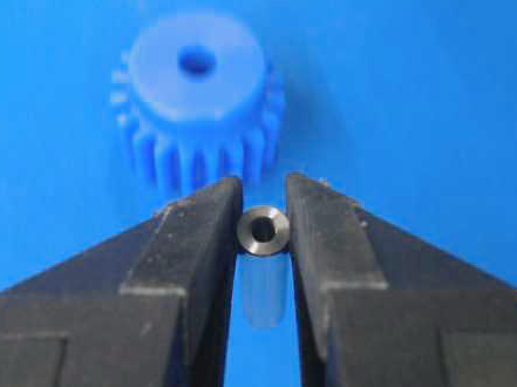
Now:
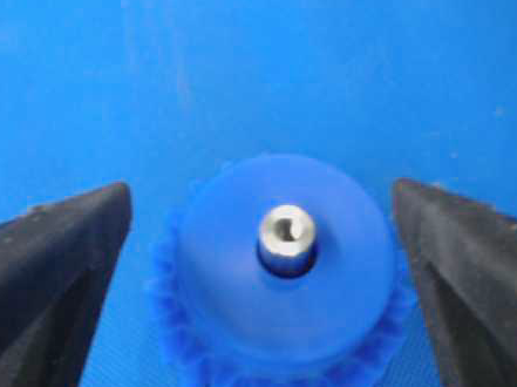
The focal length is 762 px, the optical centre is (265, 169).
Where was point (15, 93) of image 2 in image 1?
[24, 6]
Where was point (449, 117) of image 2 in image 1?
[326, 22]
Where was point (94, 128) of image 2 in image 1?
[79, 28]
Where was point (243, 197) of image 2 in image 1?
[172, 39]
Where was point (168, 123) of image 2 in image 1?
[130, 25]
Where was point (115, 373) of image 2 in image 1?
[93, 170]
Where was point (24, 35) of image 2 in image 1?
out of view
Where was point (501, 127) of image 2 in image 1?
[361, 27]
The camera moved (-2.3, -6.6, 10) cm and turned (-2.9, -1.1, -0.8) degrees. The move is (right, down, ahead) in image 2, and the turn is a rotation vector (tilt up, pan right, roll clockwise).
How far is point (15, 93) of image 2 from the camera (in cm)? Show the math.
Same point in image 1: (24, 6)
Lens distortion: small
Without the rotation = (24, 6) rotated by (2.9, 1.1, 0.8) degrees = (40, -37)
Disparity in y = -37 - 93 = -130 px
Pixels from centre = -37 - 169 = -206 px
Depth = (focal length × move down - pixels from centre × move ahead) / disparity = (762 × (-6.6) - (-206) × 10) / (-130) = (-5029.2 - (-2060)) / (-130) = -2969.2 / (-130) = 22.8 cm
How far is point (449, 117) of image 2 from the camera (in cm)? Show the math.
Same point in image 1: (326, 22)
Lens distortion: small
Without the rotation = (326, 22) rotated by (2.9, 1.1, 0.8) degrees = (344, -18)
Disparity in y = -18 - 117 = -135 px
Pixels from centre = -18 - 169 = -187 px
Depth = (focal length × move down - pixels from centre × move ahead) / disparity = (762 × (-6.6) - (-187) × 10) / (-135) = (-5029.2 - (-1870)) / (-135) = -3159.2 / (-135) = 23.4 cm
